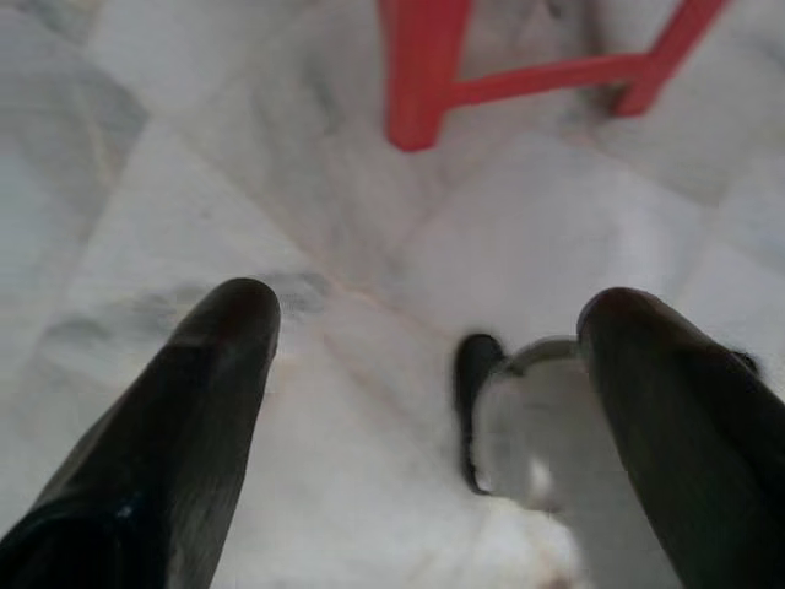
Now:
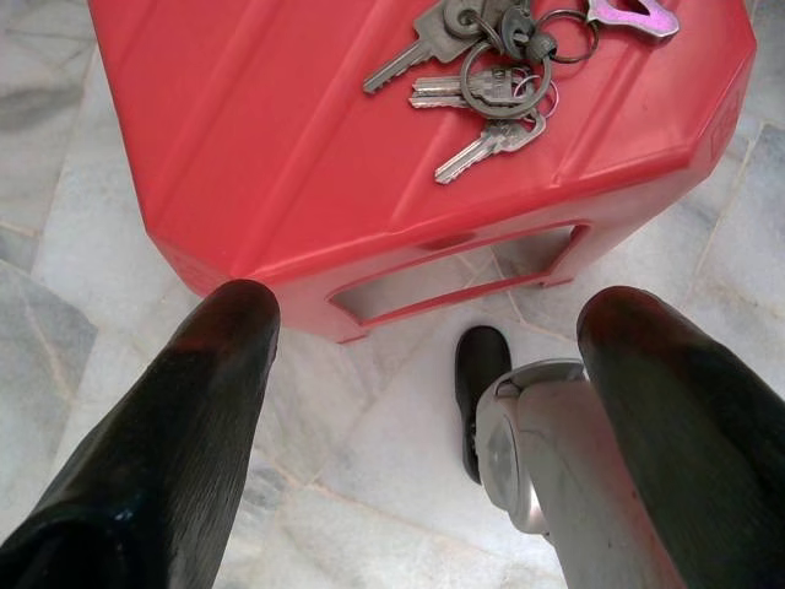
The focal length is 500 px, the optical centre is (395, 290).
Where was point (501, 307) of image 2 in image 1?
[572, 132]
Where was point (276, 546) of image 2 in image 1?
[312, 352]
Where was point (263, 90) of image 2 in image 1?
out of view
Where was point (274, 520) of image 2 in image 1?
[314, 326]
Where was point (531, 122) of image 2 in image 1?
out of view
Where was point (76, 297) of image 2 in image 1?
[130, 79]
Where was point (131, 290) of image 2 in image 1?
[190, 77]
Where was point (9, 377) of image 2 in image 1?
[48, 155]
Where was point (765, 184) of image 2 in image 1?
out of view
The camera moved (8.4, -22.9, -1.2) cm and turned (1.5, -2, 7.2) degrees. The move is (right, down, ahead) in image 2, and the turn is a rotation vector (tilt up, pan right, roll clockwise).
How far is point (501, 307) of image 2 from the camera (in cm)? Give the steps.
In image 1: (572, 132)
Lens distortion: small
Corrected for the turn = (572, 132) rotated by (-1.5, 2, -7.2) degrees = (570, 122)
Parallax in y = 122 − 307 = -185 px
Pixels from centre = 122 − 290 = -168 px
Depth = (focal length × move down − pixels from centre × move ahead) / parallax = (500 × (-22.9) − (-168) × (-1.2)) / (-185) = (-11450 − 201.6) / (-185) = -11651.6 / (-185) = 63.0 cm
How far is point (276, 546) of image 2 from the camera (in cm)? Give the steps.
In image 1: (312, 352)
Lens distortion: small
Corrected for the turn = (312, 352) rotated by (-1.5, 2, -7.2) degrees = (339, 374)
Parallax in y = 374 − 546 = -172 px
Pixels from centre = 374 − 290 = 84 px
Depth = (focal length × move down − pixels from centre × move ahead) / parallax = (500 × (-22.9) − 84 × (-1.2)) / (-172) = (-11450 − (-100.8)) / (-172) = -11349.2 / (-172) = 66.0 cm
